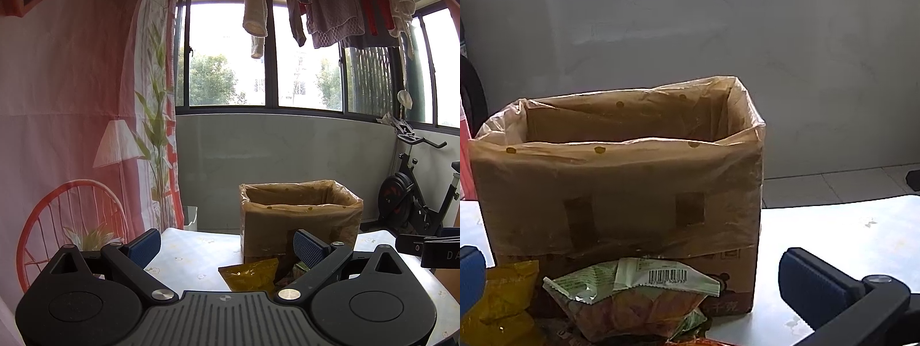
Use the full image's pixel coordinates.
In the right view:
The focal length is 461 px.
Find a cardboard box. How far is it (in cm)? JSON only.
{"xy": [621, 187], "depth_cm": 44.0}
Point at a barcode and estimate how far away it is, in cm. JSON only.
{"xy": [668, 277], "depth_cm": 38.8}
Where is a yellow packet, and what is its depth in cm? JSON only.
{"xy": [504, 308], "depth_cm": 40.7}
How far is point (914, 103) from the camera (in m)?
1.710
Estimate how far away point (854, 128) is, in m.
1.769
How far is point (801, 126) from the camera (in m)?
1.778
